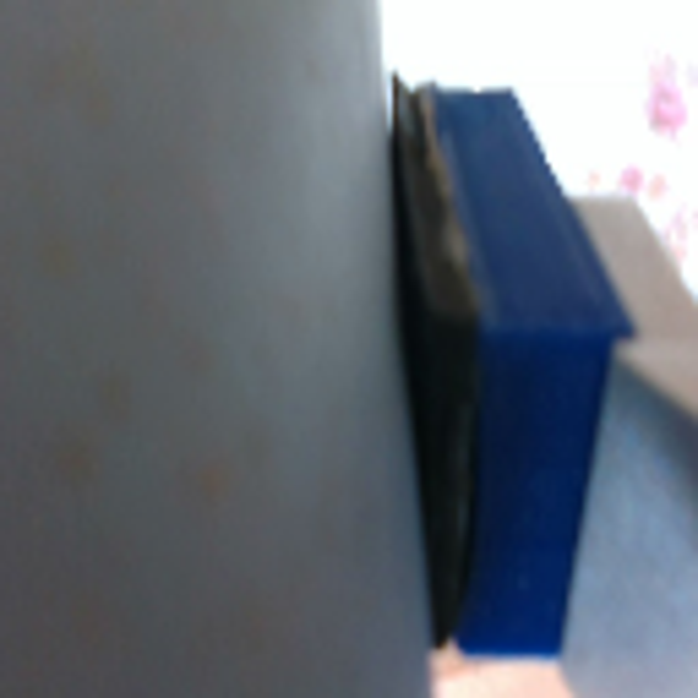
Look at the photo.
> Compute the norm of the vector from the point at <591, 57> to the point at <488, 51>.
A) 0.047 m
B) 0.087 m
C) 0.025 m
B
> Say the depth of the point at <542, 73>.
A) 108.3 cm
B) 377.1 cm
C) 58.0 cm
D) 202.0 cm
C
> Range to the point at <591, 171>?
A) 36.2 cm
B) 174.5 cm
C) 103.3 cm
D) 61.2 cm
D
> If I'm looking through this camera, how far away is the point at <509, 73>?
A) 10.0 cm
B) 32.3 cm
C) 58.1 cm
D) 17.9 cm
C
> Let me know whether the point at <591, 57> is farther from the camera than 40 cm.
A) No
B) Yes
B
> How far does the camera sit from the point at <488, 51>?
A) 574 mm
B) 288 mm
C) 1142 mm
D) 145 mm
A
